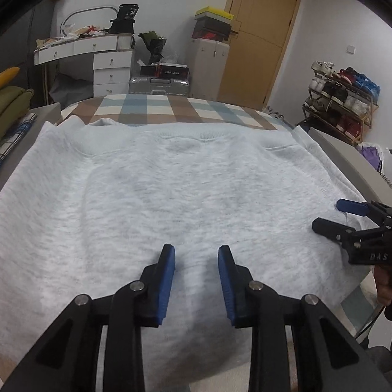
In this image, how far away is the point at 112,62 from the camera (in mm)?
1089

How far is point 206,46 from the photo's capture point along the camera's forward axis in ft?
3.730

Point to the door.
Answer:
(256, 48)

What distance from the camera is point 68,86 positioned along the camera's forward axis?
1.211m

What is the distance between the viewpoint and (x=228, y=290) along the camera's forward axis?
8.0 centimetres

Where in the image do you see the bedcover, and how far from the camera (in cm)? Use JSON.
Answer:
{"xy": [165, 109], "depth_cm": 40.8}

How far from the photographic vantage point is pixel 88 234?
12.2 centimetres

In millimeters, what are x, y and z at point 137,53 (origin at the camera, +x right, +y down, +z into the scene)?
(-560, -1379, 1330)

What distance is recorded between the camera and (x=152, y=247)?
0.402 ft

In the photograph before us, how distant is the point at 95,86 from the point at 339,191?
5.596 feet

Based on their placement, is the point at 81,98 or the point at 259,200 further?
the point at 81,98

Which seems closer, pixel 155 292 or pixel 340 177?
pixel 155 292

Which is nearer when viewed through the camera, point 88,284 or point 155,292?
point 155,292

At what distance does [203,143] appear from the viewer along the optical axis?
0.709ft

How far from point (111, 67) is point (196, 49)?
69.7 centimetres

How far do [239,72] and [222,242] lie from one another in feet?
7.442

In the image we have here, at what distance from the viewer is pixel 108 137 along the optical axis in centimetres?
19.8

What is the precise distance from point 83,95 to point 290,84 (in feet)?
7.256

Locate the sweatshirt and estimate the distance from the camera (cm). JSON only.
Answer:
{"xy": [183, 193], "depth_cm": 15.9}

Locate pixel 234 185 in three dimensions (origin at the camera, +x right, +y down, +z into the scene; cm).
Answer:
(3.6, -1.0, 17.6)
